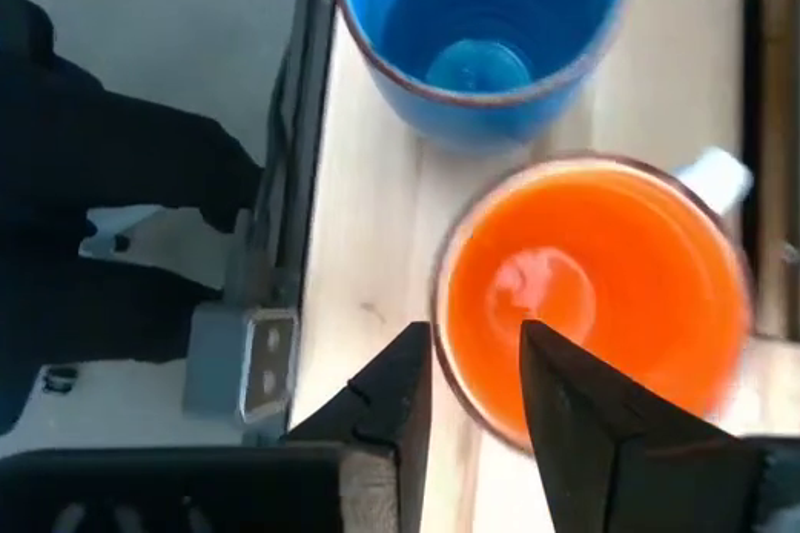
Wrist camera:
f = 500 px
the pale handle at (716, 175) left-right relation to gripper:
right
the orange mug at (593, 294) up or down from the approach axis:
down
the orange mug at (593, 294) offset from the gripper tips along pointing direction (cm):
7.2
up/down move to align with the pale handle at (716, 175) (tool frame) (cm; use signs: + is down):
-2.6
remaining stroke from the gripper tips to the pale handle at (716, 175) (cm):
5.9
